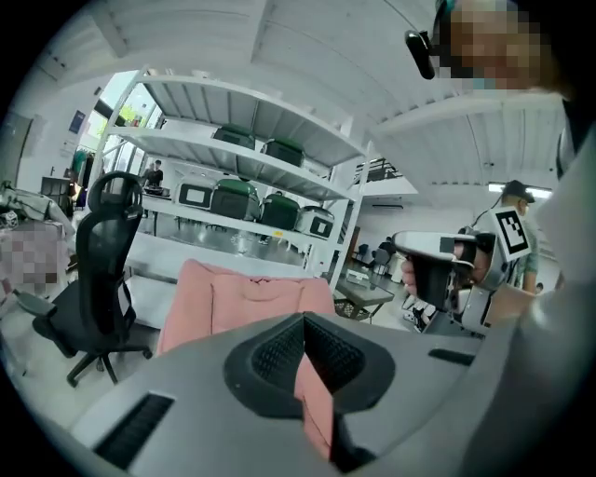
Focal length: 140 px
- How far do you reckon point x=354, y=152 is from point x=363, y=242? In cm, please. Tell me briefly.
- About 404.4 centimeters apart.
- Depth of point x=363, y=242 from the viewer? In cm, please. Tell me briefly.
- Somewhere near 458.0 centimeters.
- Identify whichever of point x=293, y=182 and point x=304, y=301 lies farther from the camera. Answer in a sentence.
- I'd go with point x=293, y=182.
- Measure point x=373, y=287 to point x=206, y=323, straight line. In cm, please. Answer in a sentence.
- It's about 153.8 centimeters.
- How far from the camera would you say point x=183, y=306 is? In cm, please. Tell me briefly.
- Looks like 34.2 centimeters.
